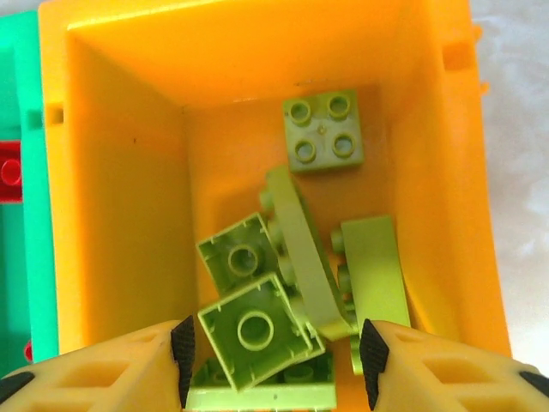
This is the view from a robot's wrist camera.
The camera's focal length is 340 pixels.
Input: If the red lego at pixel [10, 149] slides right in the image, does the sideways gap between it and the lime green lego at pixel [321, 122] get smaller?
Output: Yes
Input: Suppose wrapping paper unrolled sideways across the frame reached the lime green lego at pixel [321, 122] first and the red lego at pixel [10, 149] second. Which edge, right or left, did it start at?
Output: Right
